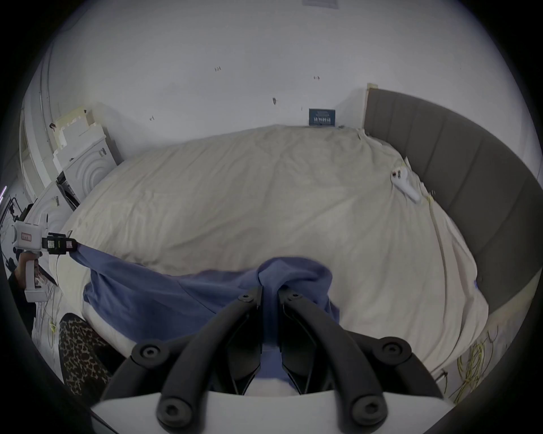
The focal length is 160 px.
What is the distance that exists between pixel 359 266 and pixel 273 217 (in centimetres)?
21.1

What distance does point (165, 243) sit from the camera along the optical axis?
33.9 centimetres

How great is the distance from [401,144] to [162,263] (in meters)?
0.892

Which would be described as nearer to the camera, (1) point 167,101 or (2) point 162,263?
(2) point 162,263

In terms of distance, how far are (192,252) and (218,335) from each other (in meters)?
0.307

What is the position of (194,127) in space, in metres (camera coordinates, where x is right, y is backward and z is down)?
(-0.569, -0.978, -0.662)

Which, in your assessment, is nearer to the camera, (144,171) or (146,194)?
(146,194)

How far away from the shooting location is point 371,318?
0.194 meters

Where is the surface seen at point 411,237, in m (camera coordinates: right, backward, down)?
(0.323, -0.276, 0.046)

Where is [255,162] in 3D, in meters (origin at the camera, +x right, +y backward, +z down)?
(-0.059, -0.558, -0.198)

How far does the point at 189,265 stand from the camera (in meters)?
0.296

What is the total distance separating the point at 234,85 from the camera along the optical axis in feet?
2.548

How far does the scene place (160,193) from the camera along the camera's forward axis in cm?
49.2

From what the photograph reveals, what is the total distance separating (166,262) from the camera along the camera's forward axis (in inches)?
11.92

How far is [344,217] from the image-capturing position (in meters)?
0.340

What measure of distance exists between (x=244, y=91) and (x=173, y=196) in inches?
32.24

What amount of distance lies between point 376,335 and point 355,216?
252 millimetres

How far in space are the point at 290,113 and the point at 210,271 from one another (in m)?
1.030

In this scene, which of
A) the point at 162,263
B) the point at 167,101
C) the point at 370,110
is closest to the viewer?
the point at 162,263

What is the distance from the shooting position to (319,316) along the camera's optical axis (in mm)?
65

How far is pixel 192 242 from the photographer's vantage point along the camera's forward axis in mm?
337

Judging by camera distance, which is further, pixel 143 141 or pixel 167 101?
pixel 143 141

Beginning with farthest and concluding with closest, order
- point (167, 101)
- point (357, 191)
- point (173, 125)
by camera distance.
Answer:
point (173, 125)
point (167, 101)
point (357, 191)
